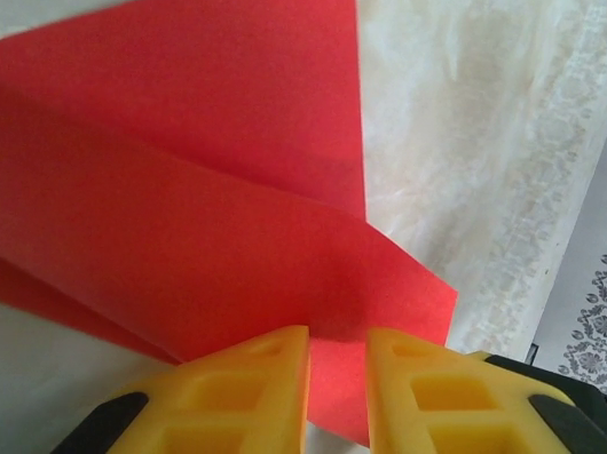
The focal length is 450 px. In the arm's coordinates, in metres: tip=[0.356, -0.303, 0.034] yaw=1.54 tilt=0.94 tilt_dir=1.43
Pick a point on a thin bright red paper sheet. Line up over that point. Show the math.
Thin bright red paper sheet: at (171, 199)
Going straight down, the gripper lands at: (319, 335)
Gap right in the picture ≈ -0.021 m
Gap up in the picture ≈ 0.041 m
Picture right, in the arm's axes = (cos(yaw), sin(yaw)) = (cos(1.54), sin(1.54)) = (0.031, 1.000)
Picture up, in the arm's axes = (-sin(yaw), cos(yaw)) = (-1.000, 0.031)
Move = gap right * picture right + gap up * picture up = -0.021 * (0.031, 1.000) + 0.041 * (-1.000, 0.031) = (-0.042, -0.020) m
Target = tip + move = (0.356, -0.303) + (-0.042, -0.020) = (0.314, -0.323) m
Length of the move = sqrt((-0.042)^2 + (-0.020)^2) = 0.047 m
Lined up before the move (within 0.02 m)? 0.047 >= 0.02, so no
